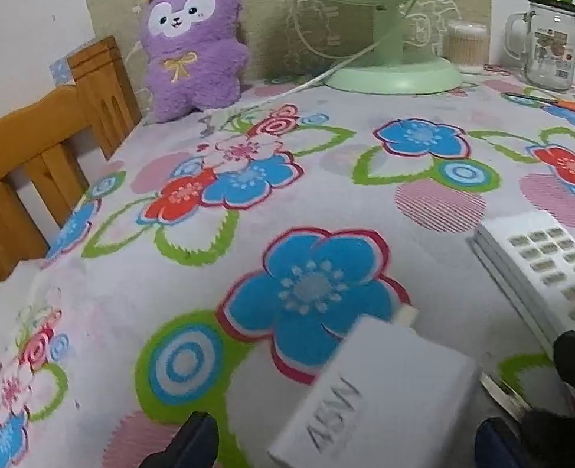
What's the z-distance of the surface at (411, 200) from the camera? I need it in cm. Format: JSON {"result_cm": 20.5}
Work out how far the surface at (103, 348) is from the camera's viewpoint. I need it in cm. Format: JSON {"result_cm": 16.4}
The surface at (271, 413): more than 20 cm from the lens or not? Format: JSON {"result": false}
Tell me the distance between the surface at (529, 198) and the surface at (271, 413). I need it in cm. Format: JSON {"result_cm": 19.5}
